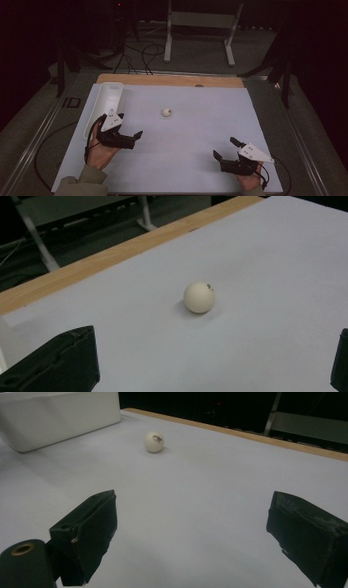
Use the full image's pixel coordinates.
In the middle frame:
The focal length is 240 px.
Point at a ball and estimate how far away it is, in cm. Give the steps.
Position in the image: (200, 296)
Edges: (183, 297), (215, 297)
Apparent span = 215 - 183 = 32 px
Real span ≈ 4.0 cm
Depth = focal length · real span / apparent span = 240 · 4.0 / 32 = 30.0 cm
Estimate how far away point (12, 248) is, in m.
1.790
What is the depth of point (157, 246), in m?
0.483
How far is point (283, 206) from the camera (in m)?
0.538
